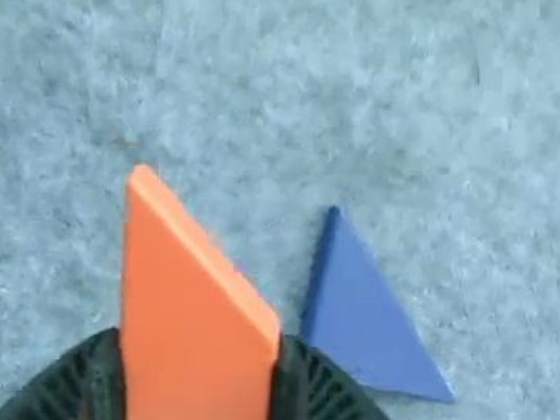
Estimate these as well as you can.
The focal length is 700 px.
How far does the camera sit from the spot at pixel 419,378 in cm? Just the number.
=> 20.0
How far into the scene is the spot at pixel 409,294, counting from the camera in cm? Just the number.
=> 21.0
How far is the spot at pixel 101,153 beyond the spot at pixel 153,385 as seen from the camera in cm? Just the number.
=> 6.2
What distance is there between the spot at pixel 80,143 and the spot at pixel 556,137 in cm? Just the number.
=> 14.2
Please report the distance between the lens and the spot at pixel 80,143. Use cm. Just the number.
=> 18.4
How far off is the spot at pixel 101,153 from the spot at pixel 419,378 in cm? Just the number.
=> 10.8
